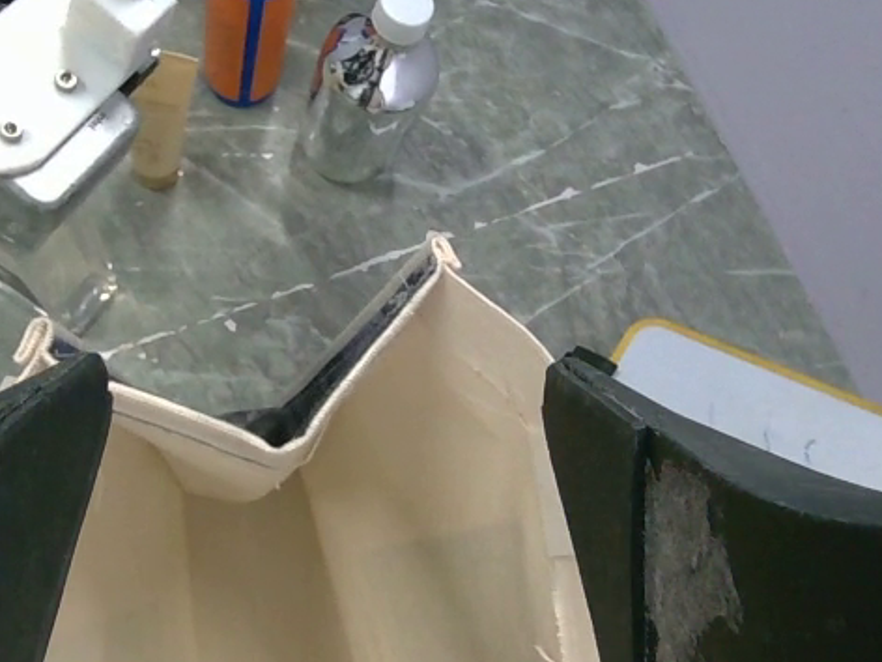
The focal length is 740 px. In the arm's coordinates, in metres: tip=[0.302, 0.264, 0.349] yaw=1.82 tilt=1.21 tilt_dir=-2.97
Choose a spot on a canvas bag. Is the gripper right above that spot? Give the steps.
Canvas bag: at (359, 567)
Going straight down, the gripper lands at: (302, 402)
Error right in the picture ≈ 0.065 m
Error up in the picture ≈ -0.055 m
Picture right, in the arm's axes = (cos(yaw), sin(yaw)) = (cos(1.82), sin(1.82)) = (-0.247, 0.969)
Picture up, in the arm's axes = (-sin(yaw), cos(yaw)) = (-0.969, -0.247)
Move = error right · picture right + error up · picture up = 0.065 · (-0.247, 0.969) + (-0.055) · (-0.969, -0.247) = (0.037, 0.077) m
Target = tip + move = (0.302, 0.264) + (0.037, 0.077) = (0.339, 0.341) m
Distance to move = √(0.037² + 0.077²) = 0.085 m
Lined up (within 0.02 m)? 0.085 ≥ 0.02, so no
